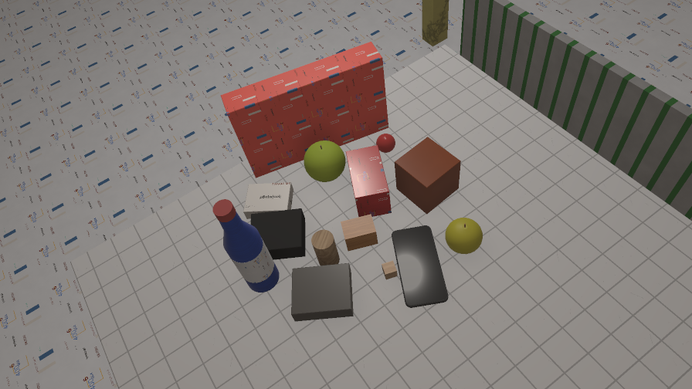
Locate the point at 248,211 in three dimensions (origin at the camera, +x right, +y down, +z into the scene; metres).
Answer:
(-0.190, 0.032, 0.995)

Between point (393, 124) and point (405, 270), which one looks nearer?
point (405, 270)

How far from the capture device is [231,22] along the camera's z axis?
8.173 ft

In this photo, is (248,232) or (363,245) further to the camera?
(363,245)

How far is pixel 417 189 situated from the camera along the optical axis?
936 millimetres

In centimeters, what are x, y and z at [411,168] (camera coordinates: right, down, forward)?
(11.9, -4.7, 92.9)

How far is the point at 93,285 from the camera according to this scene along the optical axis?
0.973 m

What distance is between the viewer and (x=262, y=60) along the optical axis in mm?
2294

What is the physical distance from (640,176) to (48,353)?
5.621 ft

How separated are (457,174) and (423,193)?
0.263 feet

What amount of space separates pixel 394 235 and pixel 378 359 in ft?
0.749

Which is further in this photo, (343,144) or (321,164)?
(343,144)

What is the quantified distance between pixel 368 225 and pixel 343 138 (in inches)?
9.51

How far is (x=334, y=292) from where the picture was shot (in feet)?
2.845

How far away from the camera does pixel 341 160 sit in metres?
1.003

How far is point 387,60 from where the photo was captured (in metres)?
2.187

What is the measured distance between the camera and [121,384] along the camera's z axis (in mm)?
854
